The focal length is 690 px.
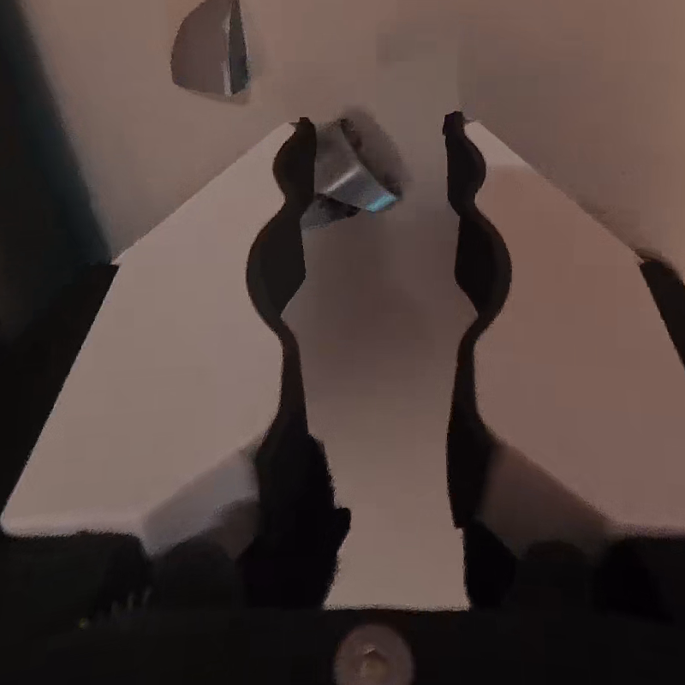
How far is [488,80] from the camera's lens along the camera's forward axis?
0.148 meters

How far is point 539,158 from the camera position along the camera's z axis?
0.508ft

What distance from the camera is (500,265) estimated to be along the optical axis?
9.3cm

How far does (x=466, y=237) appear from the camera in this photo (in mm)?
104

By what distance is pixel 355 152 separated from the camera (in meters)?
0.166

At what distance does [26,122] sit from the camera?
0.215m
